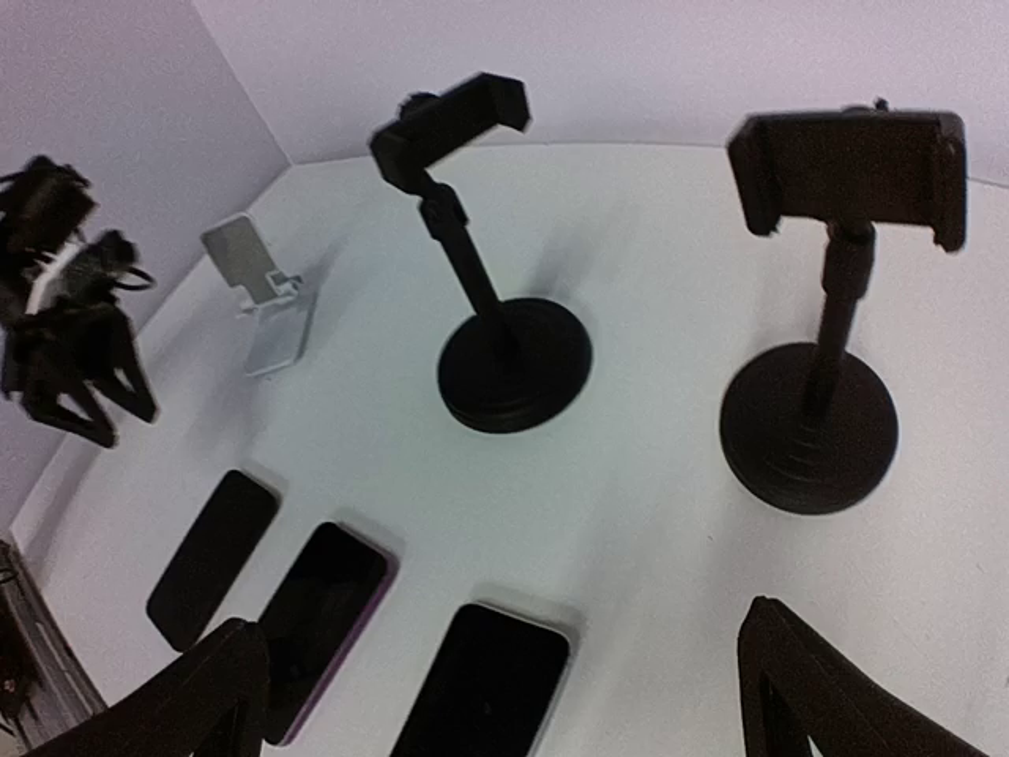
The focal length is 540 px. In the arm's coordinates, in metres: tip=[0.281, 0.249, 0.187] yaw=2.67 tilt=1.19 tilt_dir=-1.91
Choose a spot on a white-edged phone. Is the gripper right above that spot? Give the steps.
White-edged phone: at (489, 686)
Where the gripper would land: (614, 717)
Offset right in the image ≈ -0.063 m
Offset up in the image ≈ 0.023 m
Image right, in the arm's axes = (cos(yaw), sin(yaw)) = (cos(2.67), sin(2.67)) = (-0.891, 0.454)
Image up, in the arm's axes = (-sin(yaw), cos(yaw)) = (-0.454, -0.891)
Move = offset right × image right + offset up × image up = -0.063 × (-0.891, 0.454) + 0.023 × (-0.454, -0.891) = (0.046, -0.049) m
Goal = tip + move = (0.281, 0.249) + (0.046, -0.049) = (0.327, 0.200) m
Distance to move = √(0.046² + (-0.049)²) = 0.067 m
Lined up (within 0.02 m)? 0.067 ≥ 0.02, so no
